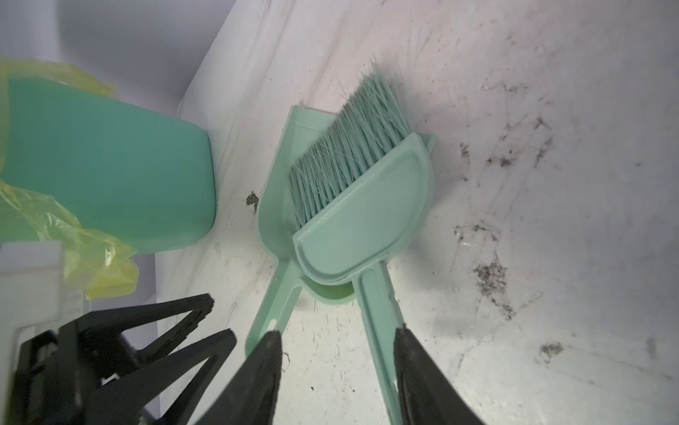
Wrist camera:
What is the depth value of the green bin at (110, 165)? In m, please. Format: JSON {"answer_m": 0.279}
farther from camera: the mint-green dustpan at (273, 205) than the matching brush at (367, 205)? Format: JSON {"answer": true}
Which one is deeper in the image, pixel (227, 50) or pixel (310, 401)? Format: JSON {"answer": "pixel (227, 50)"}
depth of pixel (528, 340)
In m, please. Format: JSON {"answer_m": 0.118}
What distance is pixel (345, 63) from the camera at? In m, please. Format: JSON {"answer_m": 0.201}
